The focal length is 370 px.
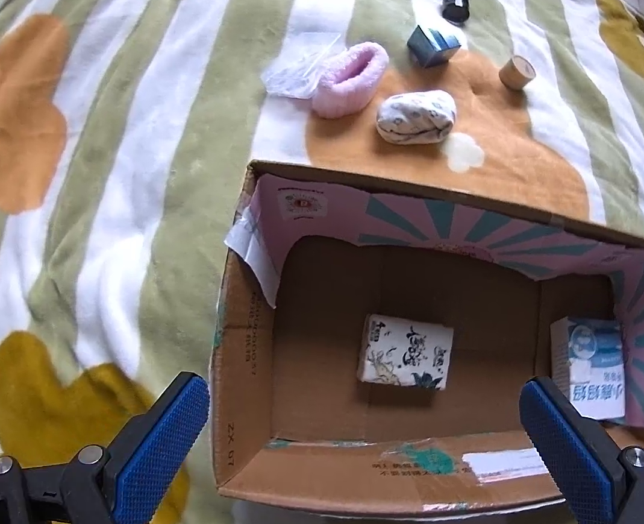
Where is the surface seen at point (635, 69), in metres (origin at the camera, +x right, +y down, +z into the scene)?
(0.488, -0.330, 0.375)

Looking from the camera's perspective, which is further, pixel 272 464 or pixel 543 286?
pixel 543 286

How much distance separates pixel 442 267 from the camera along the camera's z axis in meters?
0.295

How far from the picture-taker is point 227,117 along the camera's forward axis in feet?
1.058

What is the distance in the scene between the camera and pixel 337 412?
0.268m

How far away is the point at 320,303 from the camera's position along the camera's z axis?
288 mm

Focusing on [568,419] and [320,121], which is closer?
[568,419]

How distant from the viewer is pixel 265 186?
0.213 m

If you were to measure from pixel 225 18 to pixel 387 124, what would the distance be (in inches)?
9.12

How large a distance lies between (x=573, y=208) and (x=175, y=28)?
46.9cm

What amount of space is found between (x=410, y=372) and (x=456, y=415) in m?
0.064

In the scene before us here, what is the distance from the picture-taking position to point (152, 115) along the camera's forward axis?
31.7cm

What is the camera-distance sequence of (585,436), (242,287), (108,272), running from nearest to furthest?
(585,436) → (242,287) → (108,272)

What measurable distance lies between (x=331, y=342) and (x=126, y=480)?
225 millimetres

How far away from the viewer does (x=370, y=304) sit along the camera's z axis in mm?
287

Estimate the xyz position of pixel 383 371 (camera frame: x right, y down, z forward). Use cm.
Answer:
(4.3, 7.7, 25.2)

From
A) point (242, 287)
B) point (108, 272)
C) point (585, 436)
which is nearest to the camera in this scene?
point (585, 436)

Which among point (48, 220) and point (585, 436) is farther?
point (48, 220)

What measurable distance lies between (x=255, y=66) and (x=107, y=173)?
0.178m

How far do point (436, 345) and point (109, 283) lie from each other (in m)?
0.271

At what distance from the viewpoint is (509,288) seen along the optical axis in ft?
0.963

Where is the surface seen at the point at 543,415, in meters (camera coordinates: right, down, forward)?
(0.061, 0.042, 0.083)

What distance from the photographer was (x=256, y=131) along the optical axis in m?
0.320
